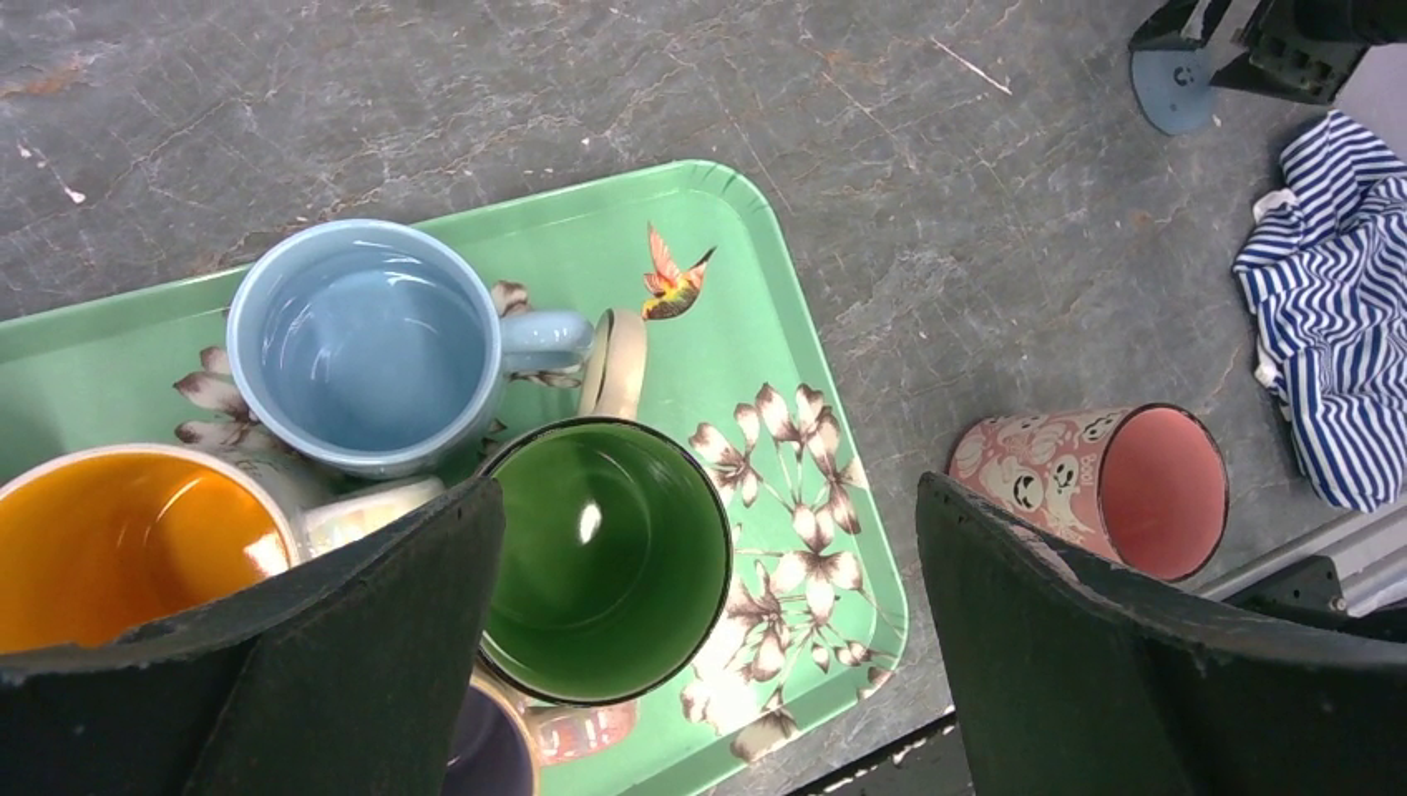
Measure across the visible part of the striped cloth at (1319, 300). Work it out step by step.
Actual span: about 29.2 cm
Endpoints: (1319, 123), (1319, 495)
Span in pixels = 495 - 123 = 372 px
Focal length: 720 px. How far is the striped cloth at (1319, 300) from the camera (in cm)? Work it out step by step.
Depth = focal length * actual span / span in pixels = 720 * 29.2 / 372 = 56.5 cm
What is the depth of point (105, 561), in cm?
26.3
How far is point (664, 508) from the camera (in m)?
0.305
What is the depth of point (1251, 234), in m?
0.553
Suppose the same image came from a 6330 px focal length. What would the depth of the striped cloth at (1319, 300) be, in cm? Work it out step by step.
Depth = focal length * actual span / span in pixels = 6330 * 29.2 / 372 = 496.9 cm
